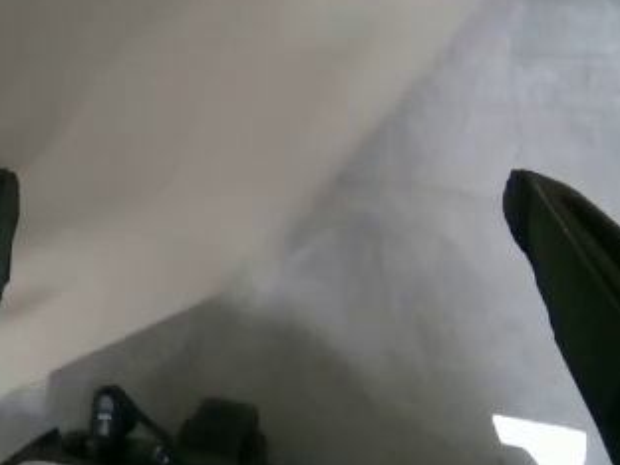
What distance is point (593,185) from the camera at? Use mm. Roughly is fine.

641

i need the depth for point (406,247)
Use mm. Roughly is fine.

663

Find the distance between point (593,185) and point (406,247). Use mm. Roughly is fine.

177

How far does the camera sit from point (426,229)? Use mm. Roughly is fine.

659

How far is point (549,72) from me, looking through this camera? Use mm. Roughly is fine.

642

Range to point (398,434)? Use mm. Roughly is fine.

668

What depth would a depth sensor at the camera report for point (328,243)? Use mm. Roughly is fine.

674

